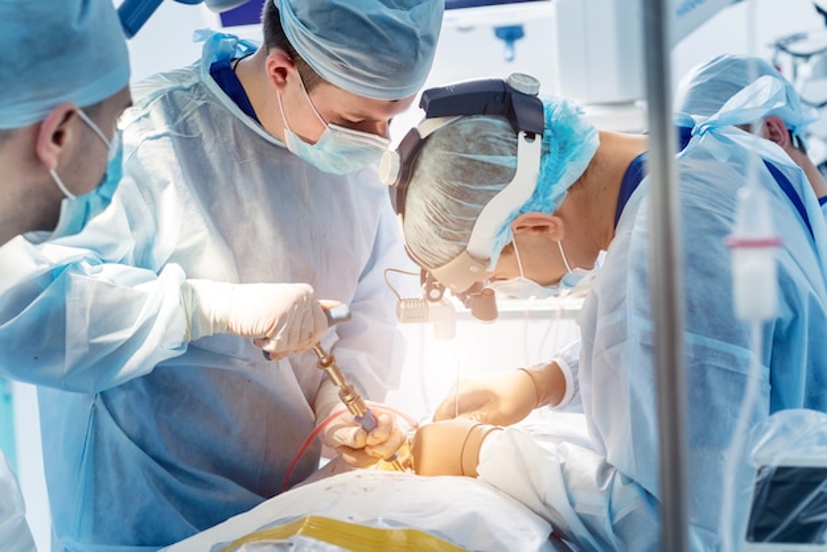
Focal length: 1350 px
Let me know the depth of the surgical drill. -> 1.67 metres.
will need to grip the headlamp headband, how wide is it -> 0.16 metres.
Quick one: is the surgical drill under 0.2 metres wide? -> Yes.
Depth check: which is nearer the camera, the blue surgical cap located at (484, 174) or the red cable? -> The blue surgical cap.
